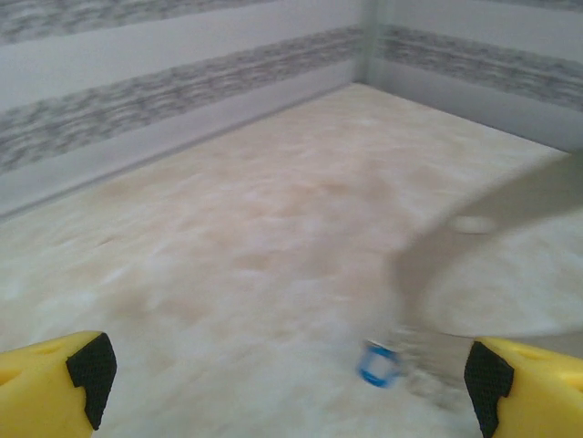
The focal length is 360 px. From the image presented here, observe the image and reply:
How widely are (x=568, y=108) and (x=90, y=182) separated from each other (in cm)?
75.2

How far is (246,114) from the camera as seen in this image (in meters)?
0.64

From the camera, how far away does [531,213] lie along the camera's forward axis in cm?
43.4

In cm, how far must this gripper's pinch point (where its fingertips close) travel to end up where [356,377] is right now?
21.0

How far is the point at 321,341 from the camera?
0.30 meters

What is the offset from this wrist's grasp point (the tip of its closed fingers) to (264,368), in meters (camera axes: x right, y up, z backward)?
(-0.017, -0.081, -0.189)

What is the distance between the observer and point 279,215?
42.6 centimetres

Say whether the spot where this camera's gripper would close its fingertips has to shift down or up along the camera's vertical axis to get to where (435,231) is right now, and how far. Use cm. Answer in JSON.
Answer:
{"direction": "up", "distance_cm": 2.4}

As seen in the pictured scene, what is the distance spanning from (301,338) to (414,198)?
24.8 cm

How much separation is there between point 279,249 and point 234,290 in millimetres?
69

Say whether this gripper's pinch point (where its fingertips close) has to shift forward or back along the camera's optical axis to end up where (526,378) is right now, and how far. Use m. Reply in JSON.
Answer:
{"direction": "back", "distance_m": 0.022}

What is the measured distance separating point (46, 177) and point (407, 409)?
0.49m

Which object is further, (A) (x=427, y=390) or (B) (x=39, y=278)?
(B) (x=39, y=278)

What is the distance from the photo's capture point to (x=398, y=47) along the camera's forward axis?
74.9cm

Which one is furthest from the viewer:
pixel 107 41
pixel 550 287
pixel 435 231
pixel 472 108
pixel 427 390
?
pixel 472 108

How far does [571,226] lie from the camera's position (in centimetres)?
41.5

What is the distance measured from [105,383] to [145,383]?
0.678 feet

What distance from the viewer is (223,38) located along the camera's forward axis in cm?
55.1

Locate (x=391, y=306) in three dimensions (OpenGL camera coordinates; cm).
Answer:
(9.7, -7.7, -32.8)

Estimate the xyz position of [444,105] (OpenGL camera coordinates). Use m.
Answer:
(0.326, 0.239, -0.731)

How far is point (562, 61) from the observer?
564 mm

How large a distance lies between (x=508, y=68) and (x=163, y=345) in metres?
0.70

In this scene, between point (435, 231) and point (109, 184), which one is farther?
point (109, 184)

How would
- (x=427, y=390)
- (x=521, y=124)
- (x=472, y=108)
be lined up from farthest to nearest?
(x=472, y=108), (x=521, y=124), (x=427, y=390)

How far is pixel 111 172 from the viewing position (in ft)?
1.66

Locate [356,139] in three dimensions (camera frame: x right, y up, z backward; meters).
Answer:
(0.114, 0.133, -0.576)

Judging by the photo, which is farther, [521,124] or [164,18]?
[521,124]
